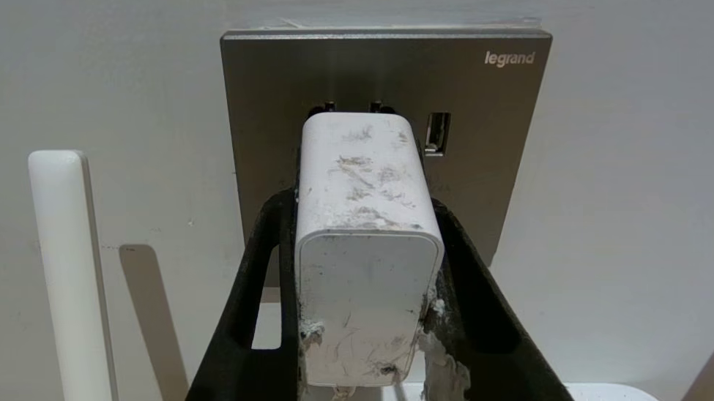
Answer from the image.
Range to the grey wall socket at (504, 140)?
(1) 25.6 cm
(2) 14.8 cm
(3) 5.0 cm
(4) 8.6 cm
(2)
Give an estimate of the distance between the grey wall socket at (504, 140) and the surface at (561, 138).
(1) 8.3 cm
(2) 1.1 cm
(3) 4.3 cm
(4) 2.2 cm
(4)
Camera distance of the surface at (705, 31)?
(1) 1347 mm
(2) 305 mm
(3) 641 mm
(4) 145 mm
(4)
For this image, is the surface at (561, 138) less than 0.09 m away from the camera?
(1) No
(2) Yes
(1)
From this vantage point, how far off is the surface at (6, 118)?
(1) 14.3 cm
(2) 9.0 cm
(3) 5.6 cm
(1)
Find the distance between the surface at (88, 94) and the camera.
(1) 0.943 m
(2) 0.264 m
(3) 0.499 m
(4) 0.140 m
(4)
